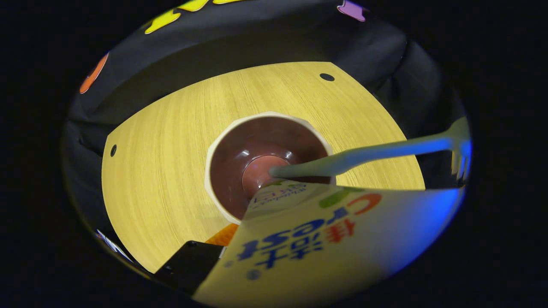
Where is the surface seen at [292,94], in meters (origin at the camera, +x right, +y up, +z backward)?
(0.039, 0.141, -0.249)

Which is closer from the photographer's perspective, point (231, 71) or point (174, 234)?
point (174, 234)

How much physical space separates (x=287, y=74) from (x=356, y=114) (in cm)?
18.9

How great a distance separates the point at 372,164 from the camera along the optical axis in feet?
0.719

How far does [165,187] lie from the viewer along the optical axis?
18.4cm

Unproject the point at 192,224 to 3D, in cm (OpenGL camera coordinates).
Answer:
(-13.2, -12.8, -17.1)

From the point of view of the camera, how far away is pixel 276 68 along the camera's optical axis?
0.272 metres

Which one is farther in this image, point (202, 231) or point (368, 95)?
point (368, 95)

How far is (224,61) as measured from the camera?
23.4 cm

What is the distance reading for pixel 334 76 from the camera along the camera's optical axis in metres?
0.281

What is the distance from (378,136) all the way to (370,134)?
31 mm

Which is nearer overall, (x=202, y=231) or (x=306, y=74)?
(x=202, y=231)

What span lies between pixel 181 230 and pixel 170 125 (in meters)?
0.228

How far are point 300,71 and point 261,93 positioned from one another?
0.448 ft

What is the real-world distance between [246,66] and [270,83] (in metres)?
0.094

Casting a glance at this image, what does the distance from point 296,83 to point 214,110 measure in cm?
18.4

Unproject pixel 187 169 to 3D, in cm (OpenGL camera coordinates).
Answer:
(-14.3, -2.5, -19.7)

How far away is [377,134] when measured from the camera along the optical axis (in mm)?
242

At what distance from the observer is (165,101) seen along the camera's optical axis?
0.232m

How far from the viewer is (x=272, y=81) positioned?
25.8 cm

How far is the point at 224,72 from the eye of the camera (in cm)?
26.8
